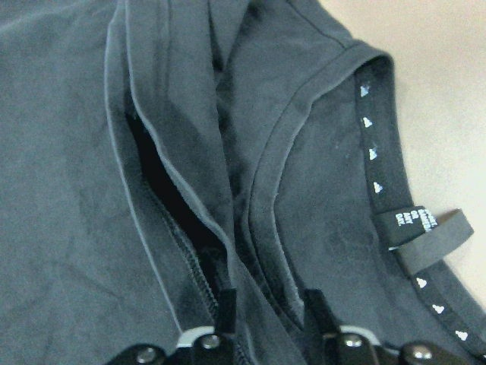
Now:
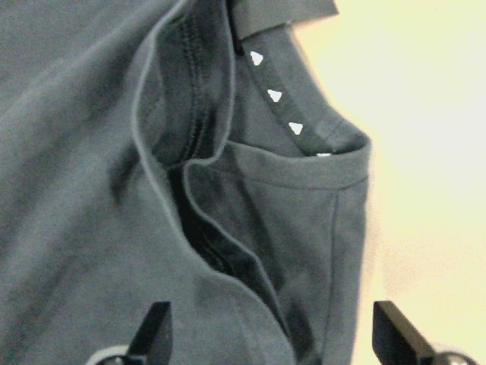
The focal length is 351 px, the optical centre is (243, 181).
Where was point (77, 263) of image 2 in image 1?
out of view
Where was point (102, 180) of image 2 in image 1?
out of view
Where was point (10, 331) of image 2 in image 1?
out of view
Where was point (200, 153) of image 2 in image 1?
out of view
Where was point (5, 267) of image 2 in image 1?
out of view
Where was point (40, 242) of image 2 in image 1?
out of view
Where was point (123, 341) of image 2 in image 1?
out of view
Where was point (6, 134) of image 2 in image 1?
out of view
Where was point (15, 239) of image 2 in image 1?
out of view
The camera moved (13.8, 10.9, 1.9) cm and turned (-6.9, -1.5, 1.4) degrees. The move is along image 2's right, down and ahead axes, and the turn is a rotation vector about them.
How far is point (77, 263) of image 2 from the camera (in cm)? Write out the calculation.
In image 1: out of view, so can't triangulate
Estimated depth ≈ 19.5 cm
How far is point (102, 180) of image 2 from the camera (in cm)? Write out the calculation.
In image 1: out of view, so can't triangulate
Estimated depth ≈ 19.2 cm
